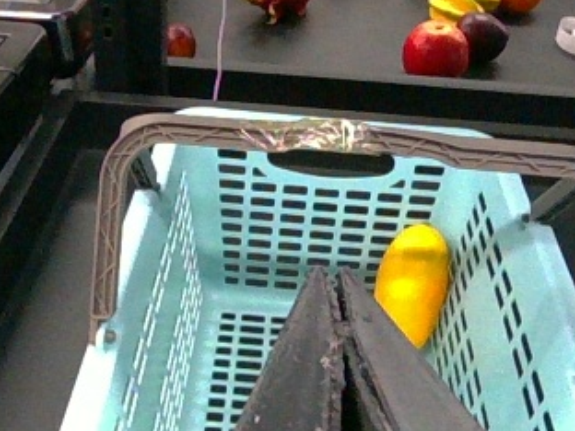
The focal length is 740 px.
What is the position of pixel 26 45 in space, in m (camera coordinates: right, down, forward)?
(-0.295, -0.193, 0.804)

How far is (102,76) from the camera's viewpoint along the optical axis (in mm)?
890

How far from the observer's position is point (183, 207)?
0.62m

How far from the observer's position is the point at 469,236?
0.64m

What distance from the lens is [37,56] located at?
2.669 feet

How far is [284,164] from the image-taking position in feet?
2.12

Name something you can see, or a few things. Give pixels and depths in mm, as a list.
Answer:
- basket [498, 334]: 545 mm

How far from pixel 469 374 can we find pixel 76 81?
599 mm

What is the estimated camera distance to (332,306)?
0.09 m

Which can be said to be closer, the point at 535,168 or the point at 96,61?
the point at 535,168

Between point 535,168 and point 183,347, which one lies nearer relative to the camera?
point 535,168

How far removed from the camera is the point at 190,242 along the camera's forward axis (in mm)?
653

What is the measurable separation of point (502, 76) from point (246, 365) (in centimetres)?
70.2

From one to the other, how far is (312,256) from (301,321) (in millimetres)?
615

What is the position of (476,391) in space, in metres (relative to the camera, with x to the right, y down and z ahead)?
(0.141, 0.131, 0.574)

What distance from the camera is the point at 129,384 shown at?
0.44 meters

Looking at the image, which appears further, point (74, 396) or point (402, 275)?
point (402, 275)

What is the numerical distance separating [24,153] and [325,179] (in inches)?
13.91
